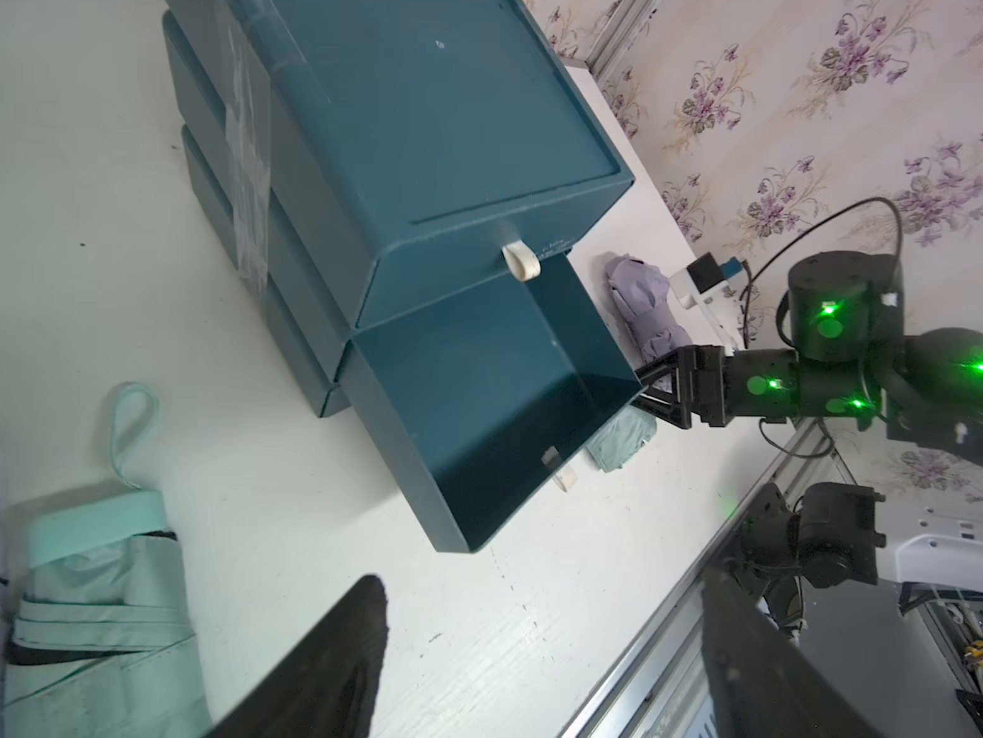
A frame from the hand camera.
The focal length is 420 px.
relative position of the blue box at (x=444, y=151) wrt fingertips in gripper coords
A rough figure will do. 52 millimeters to the left; 78 millimeters up; 162 millimeters forward
